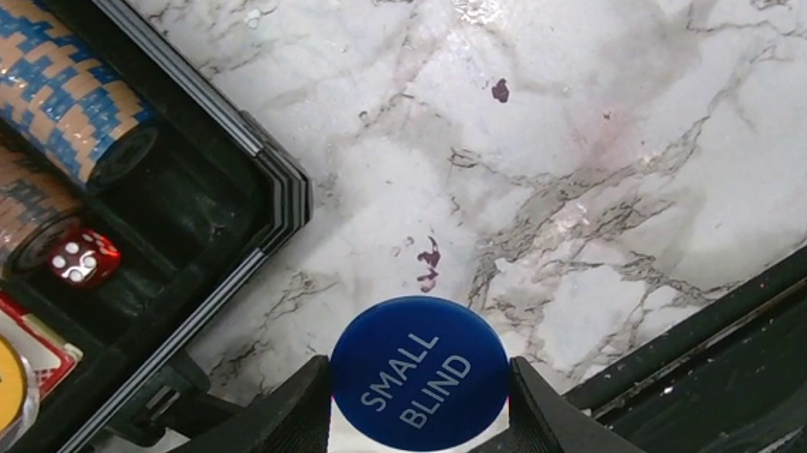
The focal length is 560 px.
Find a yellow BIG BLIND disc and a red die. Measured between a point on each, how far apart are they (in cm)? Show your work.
Yellow BIG BLIND disc: at (6, 366), depth ≈ 20.0 cm
Red die: at (84, 257), depth ≈ 21.1 cm
Difference in the image plane ≈ 4.6 cm
Depth difference = 21.1 - 20.0 = 1.1 cm
Straight-line distance = √(difference in the image plane² + depth difference²) = √(4.6² + 1.1²) = 4.7 cm
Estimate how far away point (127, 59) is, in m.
0.189
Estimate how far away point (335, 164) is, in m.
0.239
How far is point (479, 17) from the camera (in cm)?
23.4
